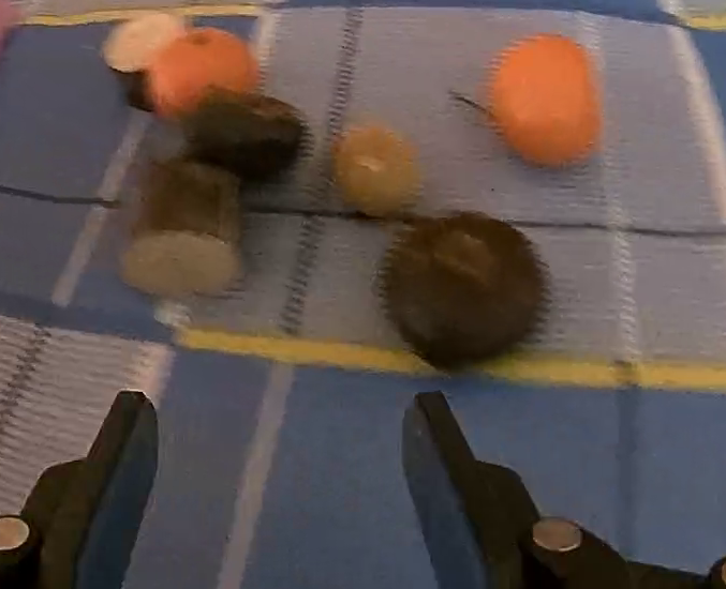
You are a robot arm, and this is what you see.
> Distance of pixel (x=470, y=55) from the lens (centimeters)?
approximately 23 centimeters
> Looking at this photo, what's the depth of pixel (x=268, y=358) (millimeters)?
approximately 178 millimeters
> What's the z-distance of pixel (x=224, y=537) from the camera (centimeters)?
approximately 15 centimeters
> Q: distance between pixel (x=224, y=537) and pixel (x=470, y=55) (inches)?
approximately 7 inches
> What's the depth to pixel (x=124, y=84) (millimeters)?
approximately 228 millimeters
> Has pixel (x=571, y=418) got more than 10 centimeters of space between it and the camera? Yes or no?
yes
